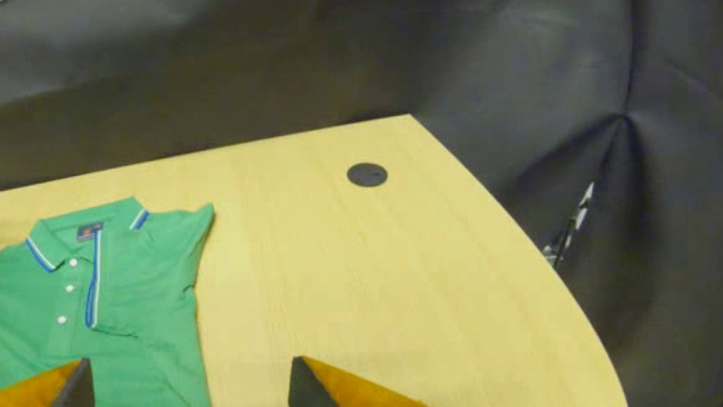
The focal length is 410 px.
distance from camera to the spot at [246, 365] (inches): 12.5
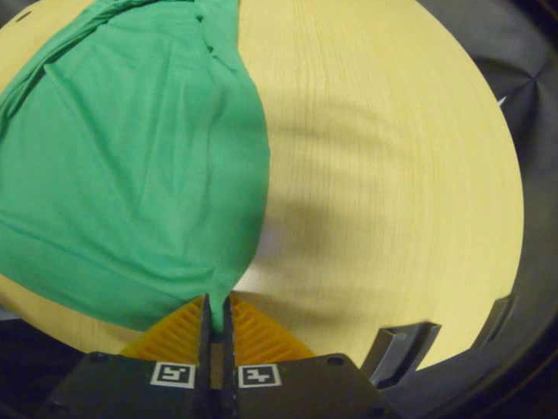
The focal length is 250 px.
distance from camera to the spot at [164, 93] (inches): 6.4
